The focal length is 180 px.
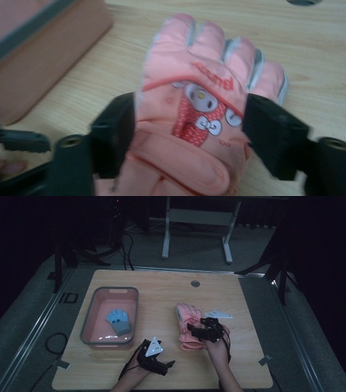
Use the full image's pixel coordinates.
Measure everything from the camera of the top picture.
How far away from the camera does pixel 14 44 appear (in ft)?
0.68

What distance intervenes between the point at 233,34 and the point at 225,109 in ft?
0.58

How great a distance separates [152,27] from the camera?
1.028ft

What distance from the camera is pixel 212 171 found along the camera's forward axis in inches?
3.57

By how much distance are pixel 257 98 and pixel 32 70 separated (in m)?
0.27

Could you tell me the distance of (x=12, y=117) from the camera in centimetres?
23.6

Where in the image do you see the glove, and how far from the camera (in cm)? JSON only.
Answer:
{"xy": [204, 82], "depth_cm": 14.2}

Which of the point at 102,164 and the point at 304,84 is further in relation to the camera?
the point at 304,84

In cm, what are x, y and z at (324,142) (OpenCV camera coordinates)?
(5.4, 1.6, 6.4)

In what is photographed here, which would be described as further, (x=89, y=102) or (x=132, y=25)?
(x=132, y=25)

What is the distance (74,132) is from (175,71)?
15.5 cm

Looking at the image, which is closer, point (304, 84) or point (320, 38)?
point (304, 84)

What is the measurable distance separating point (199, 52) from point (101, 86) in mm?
159

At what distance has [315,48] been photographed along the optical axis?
0.22 meters

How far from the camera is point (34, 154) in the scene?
0.21 m

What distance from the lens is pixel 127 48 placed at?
11.53 inches

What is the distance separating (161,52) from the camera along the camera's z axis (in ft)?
0.52

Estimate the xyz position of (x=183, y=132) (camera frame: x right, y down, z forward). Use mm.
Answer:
(7, 22, 119)
